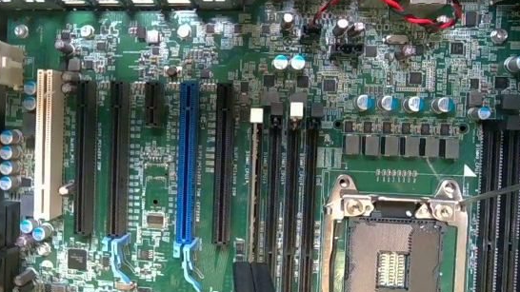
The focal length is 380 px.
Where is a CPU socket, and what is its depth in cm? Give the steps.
Pixel: (393, 257)
Opposite edges: (322, 255), (466, 261)
Apparent size = √((466 - 322)² + (261 - 255)²) = 144 px
True size ≈ 7.7 cm
Depth = focal length × true size / apparent size = 380 × 7.7 / 144 = 20.3 cm
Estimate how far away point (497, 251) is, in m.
0.20
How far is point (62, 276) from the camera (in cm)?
22.7
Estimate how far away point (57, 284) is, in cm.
22.7
